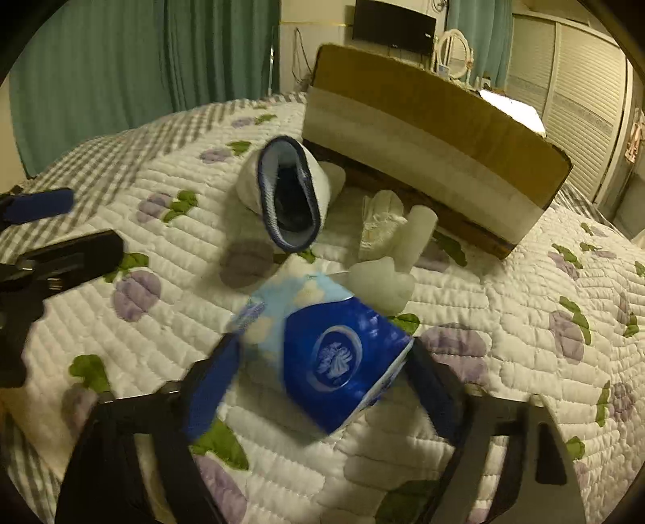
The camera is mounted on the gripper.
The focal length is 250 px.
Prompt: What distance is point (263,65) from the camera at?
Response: around 142.8 cm

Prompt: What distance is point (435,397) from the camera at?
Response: around 7.2 cm

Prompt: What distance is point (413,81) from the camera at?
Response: around 11.9 cm

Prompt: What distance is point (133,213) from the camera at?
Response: around 19.0 cm

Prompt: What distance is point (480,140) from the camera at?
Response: around 12.3 cm

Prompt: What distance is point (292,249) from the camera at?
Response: around 13.0 cm

